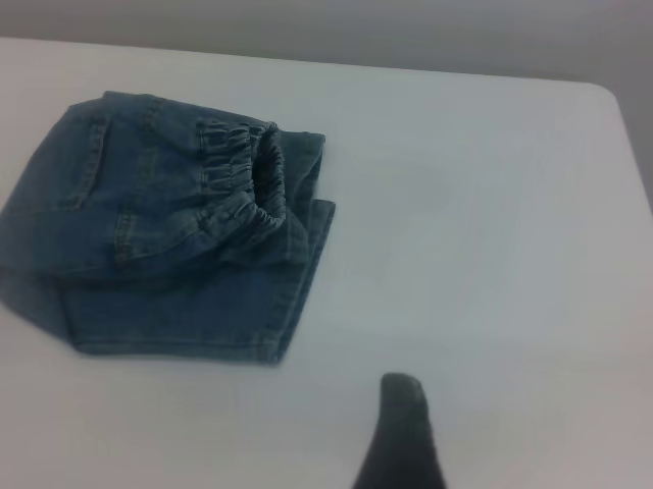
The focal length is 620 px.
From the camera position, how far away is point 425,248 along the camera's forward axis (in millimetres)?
573

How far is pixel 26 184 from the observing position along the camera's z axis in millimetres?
566

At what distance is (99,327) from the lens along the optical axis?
495 mm

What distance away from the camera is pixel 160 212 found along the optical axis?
0.533 metres

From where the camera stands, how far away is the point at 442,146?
0.665 m

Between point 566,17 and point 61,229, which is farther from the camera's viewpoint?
point 566,17

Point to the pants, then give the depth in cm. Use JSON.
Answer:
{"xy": [153, 245], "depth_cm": 51.2}

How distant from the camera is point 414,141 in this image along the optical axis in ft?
2.202

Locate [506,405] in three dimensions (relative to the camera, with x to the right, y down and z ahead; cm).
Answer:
(14.1, 11.9, 47.4)

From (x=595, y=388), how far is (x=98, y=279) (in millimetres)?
403

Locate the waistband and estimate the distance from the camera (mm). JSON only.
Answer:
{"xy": [255, 183], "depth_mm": 570}

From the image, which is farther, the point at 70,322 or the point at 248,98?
the point at 248,98

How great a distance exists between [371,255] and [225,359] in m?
0.166

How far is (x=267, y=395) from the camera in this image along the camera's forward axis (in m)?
0.474

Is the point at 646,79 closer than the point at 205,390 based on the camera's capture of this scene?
No

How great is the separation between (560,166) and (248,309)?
36.2 centimetres

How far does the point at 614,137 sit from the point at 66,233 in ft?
1.847

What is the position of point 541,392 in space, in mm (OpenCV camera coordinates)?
(170, 110, 482)

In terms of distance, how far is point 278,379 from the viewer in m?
0.483
